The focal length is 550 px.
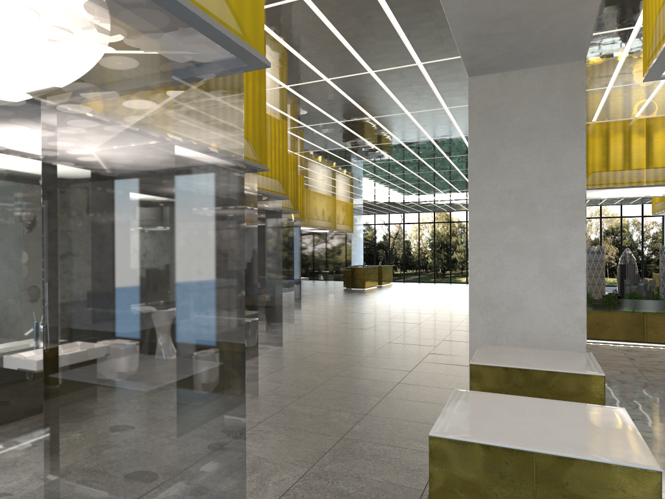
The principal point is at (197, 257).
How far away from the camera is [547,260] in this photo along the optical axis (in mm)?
8678

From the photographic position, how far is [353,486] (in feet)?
18.9

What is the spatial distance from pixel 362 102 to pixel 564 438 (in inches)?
401

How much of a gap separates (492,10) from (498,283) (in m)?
4.33

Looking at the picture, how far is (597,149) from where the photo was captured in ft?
48.3

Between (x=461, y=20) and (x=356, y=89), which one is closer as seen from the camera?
(x=461, y=20)

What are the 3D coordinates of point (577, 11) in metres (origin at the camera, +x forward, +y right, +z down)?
(6.72, 4.61, -2.99)

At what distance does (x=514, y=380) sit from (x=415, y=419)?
7.07 ft

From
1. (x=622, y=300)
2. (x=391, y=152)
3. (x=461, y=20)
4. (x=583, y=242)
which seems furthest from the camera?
(x=391, y=152)

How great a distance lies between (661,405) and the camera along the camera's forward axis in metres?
8.85

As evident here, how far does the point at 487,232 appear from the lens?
910 centimetres

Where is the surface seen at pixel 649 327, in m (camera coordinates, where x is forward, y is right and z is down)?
(14.48, 11.78, 1.81)

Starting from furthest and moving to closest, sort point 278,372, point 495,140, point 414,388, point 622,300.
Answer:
point 622,300 → point 278,372 → point 414,388 → point 495,140

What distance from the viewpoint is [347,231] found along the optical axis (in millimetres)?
36622

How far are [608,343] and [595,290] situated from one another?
252cm

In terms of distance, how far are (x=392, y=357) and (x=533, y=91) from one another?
660 centimetres

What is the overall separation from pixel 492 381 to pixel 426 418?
2029 mm

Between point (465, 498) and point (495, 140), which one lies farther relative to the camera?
point (495, 140)

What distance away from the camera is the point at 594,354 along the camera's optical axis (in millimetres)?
13314

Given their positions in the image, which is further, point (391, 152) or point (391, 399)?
point (391, 152)

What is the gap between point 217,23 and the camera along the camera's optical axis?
11.6ft

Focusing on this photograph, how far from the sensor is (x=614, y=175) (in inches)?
573

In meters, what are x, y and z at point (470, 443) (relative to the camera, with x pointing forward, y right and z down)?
(3.79, 1.86, 1.27)
